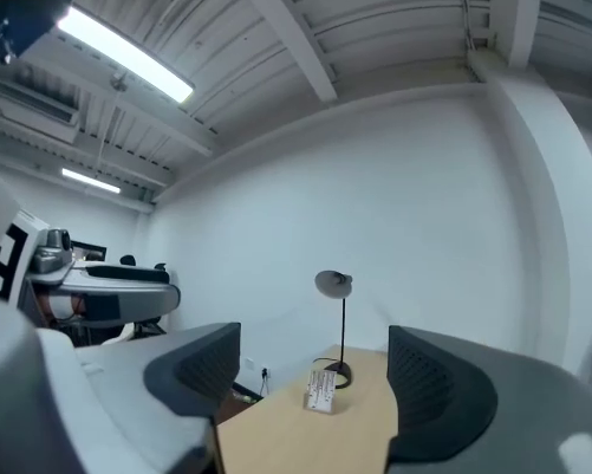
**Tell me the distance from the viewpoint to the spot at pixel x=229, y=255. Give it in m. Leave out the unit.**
1.77

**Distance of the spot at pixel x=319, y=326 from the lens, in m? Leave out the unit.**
1.12

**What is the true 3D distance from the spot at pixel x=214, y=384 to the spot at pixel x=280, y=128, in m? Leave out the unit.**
1.92

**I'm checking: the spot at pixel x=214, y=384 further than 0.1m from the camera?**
no

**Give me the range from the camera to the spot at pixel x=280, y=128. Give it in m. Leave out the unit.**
1.61

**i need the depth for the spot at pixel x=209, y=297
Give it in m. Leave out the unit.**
1.86

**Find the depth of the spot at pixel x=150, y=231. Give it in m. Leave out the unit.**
3.83

